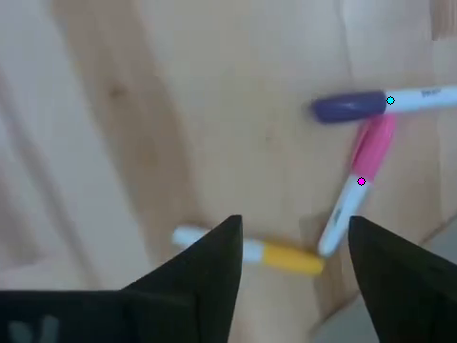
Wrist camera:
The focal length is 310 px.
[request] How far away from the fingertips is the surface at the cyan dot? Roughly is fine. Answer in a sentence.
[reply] The surface at the cyan dot lies roughly 9 centimetres from the fingertips.
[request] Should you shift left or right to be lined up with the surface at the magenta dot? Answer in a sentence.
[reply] To reach the surface at the magenta dot, the hand has to go right.
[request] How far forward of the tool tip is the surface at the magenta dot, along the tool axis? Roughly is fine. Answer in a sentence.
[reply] Counting only the direction the gripper points, the surface at the magenta dot is ahead of the jaw tips by 7 centimetres.
